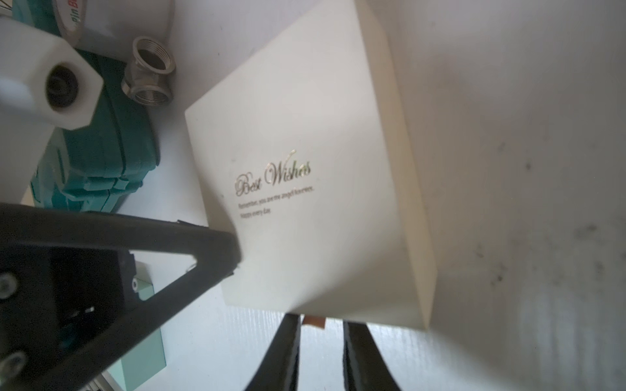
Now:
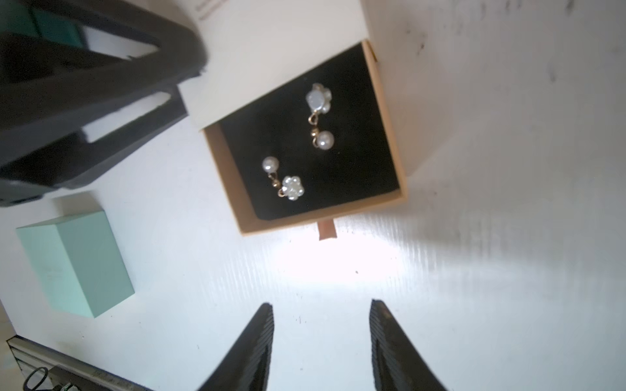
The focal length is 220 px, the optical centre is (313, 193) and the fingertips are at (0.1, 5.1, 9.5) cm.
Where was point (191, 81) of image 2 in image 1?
[226, 279]
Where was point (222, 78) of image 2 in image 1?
[253, 276]
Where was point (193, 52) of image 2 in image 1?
[229, 257]
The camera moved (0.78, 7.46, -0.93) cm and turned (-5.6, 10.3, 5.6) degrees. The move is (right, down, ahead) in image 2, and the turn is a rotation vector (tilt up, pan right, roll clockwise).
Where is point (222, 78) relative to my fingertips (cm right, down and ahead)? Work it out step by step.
In image 1: (253, 276)
Lens distortion: small
With the camera's turn undone = (253, 276) rotated by (5.6, -10.3, -5.6) degrees = (219, 264)
Parallax in y = 264 - 78 = 186 px
Pixels from centre = 264 - 193 = 71 px
Depth = (focal length * move down - pixels from centre * move ahead) / parallax = (220 * 7.46 - 71 * (-0.93)) / 186 = (1641.2 - (-66.03)) / 186 = 1707.23 / 186 = 9.2 cm
Right of the camera: about -3.8 cm
Down from the camera: about -4.5 cm
From the fingertips = (right, down, depth) - fingertips = (-3.8, -4.5, 9.2) - (0.1, 5.1, 9.5) = (-3.9, -9.6, -0.3) cm
Would closing now pinch that exact spot? no
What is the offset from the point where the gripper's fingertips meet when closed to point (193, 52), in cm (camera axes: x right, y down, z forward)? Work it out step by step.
In image 1: (229, 257)
Lens distortion: small
With the camera's turn undone = (229, 257) rotated by (5.6, -10.3, -5.6) degrees = (189, 249)
Parallax in y = 249 - 52 = 197 px
Pixels from centre = 249 - 193 = 56 px
Depth = (focal length * move down - pixels from centre * move ahead) / parallax = (220 * 7.46 - 56 * (-0.93)) / 197 = (1641.2 - (-52.08)) / 197 = 1693.28 / 197 = 8.6 cm
Right of the camera: about -4.7 cm
Down from the camera: about -5.2 cm
From the fingertips = (right, down, depth) - fingertips = (-4.7, -5.2, 8.6) - (0.1, 5.1, 9.5) = (-4.8, -10.3, -0.9) cm
Would closing now pinch that exact spot? no
